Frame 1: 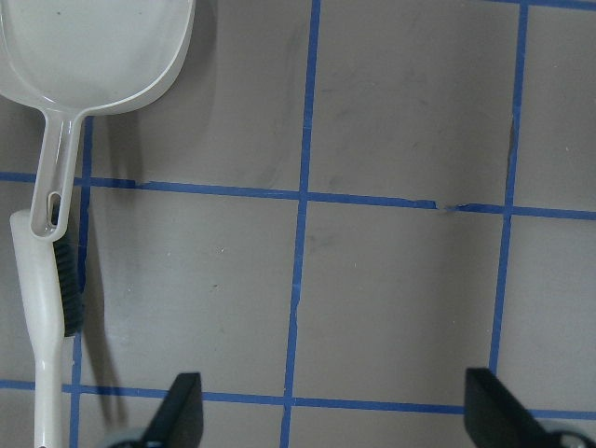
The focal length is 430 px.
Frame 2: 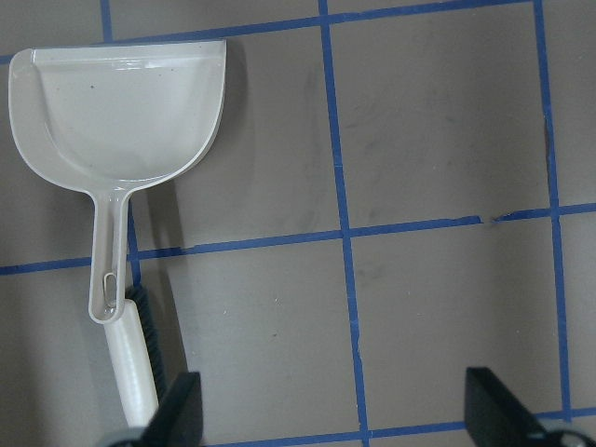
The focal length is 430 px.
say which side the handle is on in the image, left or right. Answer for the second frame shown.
Left
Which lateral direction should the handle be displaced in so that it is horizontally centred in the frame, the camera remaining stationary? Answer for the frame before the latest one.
Right
